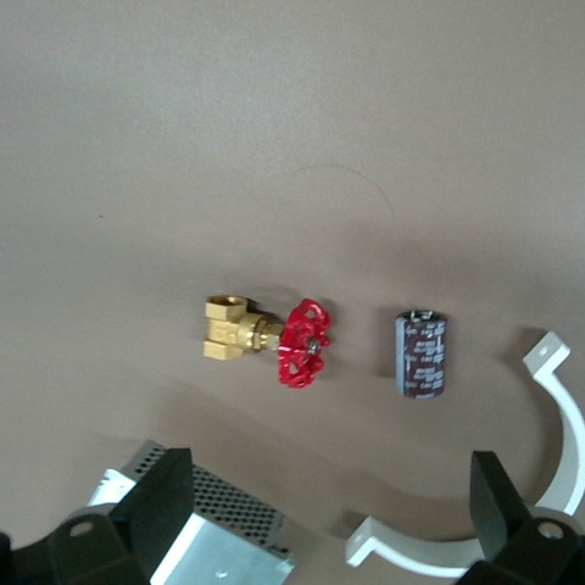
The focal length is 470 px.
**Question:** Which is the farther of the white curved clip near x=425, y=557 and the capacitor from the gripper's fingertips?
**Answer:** white curved clip

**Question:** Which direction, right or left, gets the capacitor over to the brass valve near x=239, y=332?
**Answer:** left

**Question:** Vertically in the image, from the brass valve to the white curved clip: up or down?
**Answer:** down

